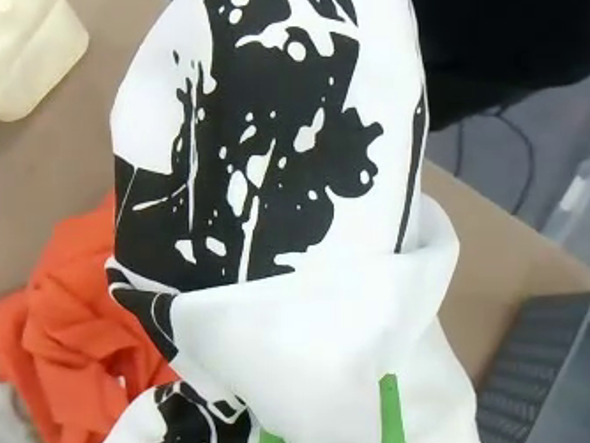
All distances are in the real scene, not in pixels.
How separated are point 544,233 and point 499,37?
3.258ft

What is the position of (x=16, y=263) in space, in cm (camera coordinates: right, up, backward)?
(-23.5, -3.3, -50.5)

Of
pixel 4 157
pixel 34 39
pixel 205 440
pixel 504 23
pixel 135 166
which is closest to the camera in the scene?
pixel 135 166

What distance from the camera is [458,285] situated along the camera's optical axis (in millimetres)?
574

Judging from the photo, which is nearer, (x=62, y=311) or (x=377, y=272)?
(x=377, y=272)

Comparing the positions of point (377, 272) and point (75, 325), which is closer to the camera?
point (377, 272)

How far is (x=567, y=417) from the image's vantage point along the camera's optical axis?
580mm

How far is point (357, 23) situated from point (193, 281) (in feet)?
0.181

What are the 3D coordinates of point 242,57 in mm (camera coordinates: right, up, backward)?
(-10, 30, -114)

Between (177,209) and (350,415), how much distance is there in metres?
0.050

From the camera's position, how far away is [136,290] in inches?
4.91

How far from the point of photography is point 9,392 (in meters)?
0.468

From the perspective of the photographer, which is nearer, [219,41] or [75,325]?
[219,41]

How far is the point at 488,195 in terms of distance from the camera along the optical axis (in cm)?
153.9

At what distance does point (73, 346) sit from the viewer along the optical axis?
0.436 metres

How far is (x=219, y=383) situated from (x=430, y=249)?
49 mm

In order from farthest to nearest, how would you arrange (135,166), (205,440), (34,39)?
1. (34,39)
2. (205,440)
3. (135,166)

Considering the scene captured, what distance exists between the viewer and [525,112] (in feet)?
5.217

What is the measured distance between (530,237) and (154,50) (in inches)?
20.86

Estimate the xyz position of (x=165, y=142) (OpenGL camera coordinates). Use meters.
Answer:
(-0.026, 0.016, -0.127)

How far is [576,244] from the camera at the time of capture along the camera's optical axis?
151.1cm

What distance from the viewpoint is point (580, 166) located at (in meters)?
1.591

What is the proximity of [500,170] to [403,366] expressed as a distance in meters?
1.527
